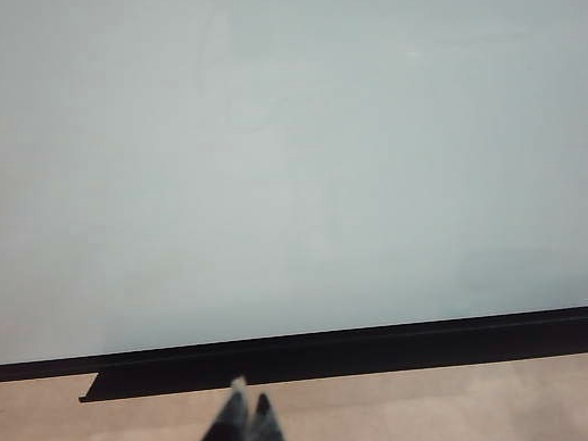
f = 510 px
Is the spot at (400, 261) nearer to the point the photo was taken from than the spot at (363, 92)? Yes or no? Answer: no
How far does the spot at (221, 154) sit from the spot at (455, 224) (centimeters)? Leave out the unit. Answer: 25.3
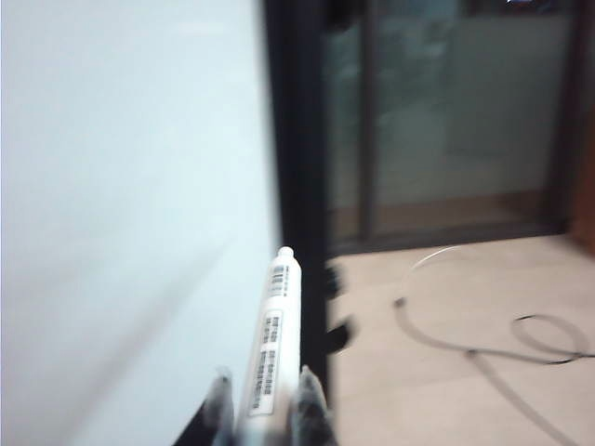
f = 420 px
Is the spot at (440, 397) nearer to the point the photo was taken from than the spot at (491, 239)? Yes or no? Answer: yes
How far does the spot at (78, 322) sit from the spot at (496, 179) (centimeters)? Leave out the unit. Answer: 221.3
